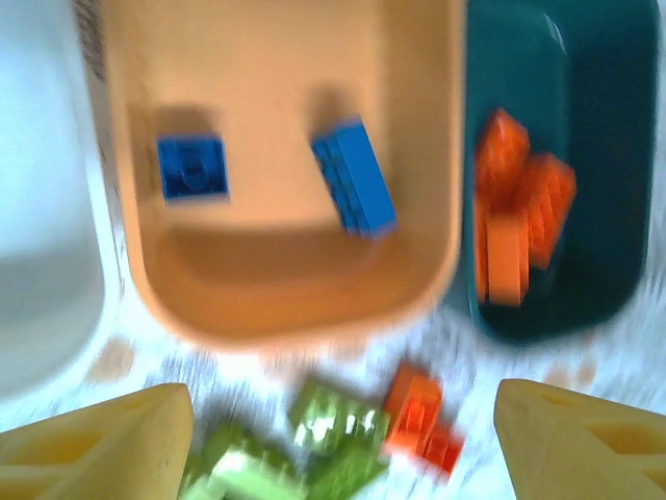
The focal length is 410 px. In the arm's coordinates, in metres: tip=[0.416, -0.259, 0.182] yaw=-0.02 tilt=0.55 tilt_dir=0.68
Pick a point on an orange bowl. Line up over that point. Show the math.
Orange bowl: pixel (281, 313)
Where the gripper would land: (228, 284)
Error right in the picture: about 0.024 m
Error up in the picture: about -0.014 m
Picture right, in the arm's axes = (cos(yaw), sin(yaw)) = (cos(-0.02), sin(-0.02)) = (1.000, -0.020)
Picture up, in the arm's axes = (-sin(yaw), cos(yaw)) = (0.020, 1.000)
Move = error right * picture right + error up * picture up = 0.024 * (1.000, -0.020) + (-0.014) * (0.020, 1.000) = (0.024, -0.014) m
Target = tip + move = (0.416, -0.259) + (0.024, -0.014) = (0.440, -0.273) m
Distance to move = sqrt(0.024^2 + (-0.014)^2) = 0.028 m
Already lined up (within 0.02 m)? 0.028 >= 0.02, so no
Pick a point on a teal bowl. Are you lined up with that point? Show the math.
Teal bowl: pixel (614, 156)
Where the gripper would land: (228, 284)
Error right in the picture: about 0.281 m
Error up in the picture: about 0.077 m
Picture right, in the arm's axes = (cos(yaw), sin(yaw)) = (cos(-0.02), sin(-0.02)) = (1.000, -0.020)
Picture up, in the arm's axes = (-sin(yaw), cos(yaw)) = (0.020, 1.000)
Move = error right * picture right + error up * picture up = 0.281 * (1.000, -0.020) + 0.077 * (0.020, 1.000) = (0.283, 0.071) m
Target = tip + move = (0.416, -0.259) + (0.283, 0.071) = (0.699, -0.188) m
Distance to move = sqrt(0.283^2 + 0.071^2) = 0.292 m
Lined up (within 0.02 m)? 0.292 >= 0.02, so no
